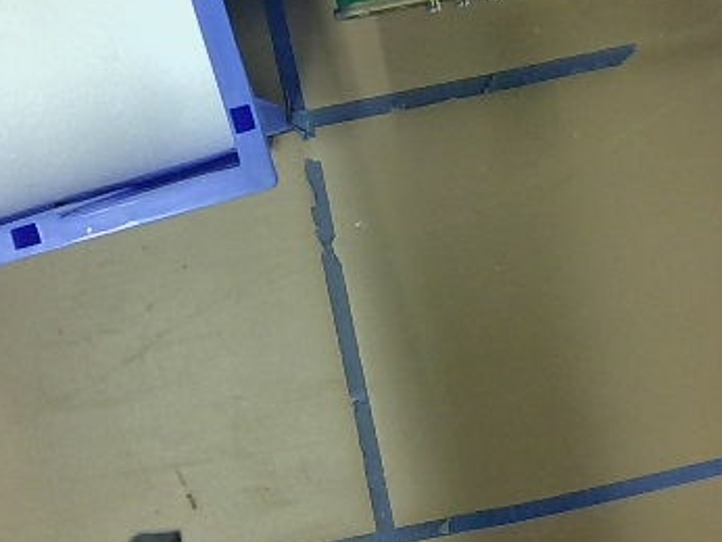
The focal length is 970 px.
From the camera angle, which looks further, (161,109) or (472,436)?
(472,436)

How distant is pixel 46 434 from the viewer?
0.546m

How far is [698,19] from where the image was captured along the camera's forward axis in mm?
507

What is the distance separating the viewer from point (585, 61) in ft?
1.676

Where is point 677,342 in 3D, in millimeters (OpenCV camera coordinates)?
(176, 40, 534)

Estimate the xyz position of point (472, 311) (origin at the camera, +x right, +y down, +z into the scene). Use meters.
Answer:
(0.062, 0.022, 0.533)

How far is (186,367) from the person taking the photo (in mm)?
540

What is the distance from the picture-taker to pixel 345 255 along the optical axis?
529 mm

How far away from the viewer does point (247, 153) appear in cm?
38.1

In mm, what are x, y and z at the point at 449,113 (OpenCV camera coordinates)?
(48, -85, 516)

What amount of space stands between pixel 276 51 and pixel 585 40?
0.545 ft

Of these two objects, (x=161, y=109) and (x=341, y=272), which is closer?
(x=161, y=109)

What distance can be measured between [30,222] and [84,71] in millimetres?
123

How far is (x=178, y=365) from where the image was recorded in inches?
21.25

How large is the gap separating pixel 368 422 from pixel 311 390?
0.036m

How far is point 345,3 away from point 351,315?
0.176m

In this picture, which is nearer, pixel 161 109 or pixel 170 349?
pixel 161 109

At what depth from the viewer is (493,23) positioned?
50.8 cm

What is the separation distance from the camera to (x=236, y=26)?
510 mm

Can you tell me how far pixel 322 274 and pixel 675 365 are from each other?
7.98 inches

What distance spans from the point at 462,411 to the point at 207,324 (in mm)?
149
